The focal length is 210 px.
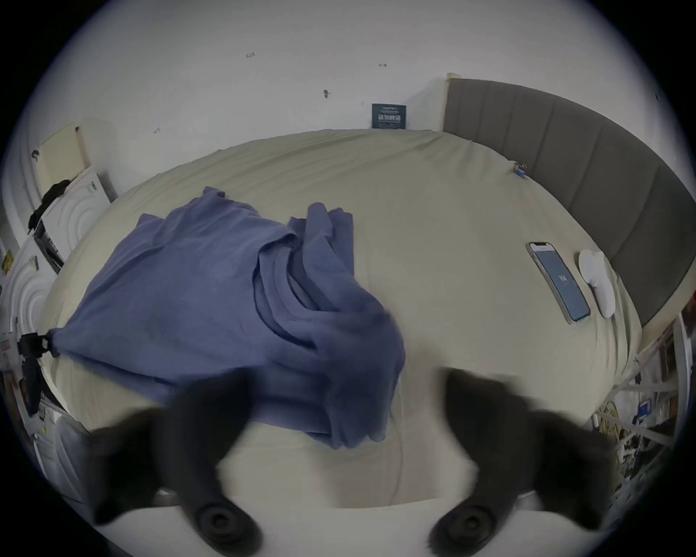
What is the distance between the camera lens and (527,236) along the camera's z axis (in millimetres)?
246

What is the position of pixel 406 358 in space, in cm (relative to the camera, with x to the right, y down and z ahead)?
(4.7, 6.5, 15.6)

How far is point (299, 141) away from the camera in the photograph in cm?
59.5

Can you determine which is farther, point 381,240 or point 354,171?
point 354,171

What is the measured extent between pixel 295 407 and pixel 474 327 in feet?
0.580

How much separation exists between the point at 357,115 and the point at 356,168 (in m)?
0.724

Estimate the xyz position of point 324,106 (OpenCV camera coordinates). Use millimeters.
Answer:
(-112, -830, 759)

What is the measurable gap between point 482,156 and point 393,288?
55.0 cm

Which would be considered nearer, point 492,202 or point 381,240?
point 381,240

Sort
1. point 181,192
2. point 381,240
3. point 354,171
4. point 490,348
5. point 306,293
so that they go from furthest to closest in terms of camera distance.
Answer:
point 181,192
point 354,171
point 381,240
point 306,293
point 490,348

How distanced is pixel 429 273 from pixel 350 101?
101.0cm

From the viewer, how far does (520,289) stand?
19.1 centimetres

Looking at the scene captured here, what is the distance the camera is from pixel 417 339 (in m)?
0.166

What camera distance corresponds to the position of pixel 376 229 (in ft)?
0.835

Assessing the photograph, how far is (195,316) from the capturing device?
21.2 centimetres

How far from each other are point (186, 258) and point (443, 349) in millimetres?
340

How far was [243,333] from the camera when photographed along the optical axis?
197mm

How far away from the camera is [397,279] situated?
0.206m

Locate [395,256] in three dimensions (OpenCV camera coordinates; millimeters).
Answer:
(52, -25, 225)

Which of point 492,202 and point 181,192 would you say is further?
point 181,192

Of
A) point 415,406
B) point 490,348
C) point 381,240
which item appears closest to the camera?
point 415,406

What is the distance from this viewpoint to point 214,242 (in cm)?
23.9

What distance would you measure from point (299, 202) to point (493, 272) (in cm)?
29.0
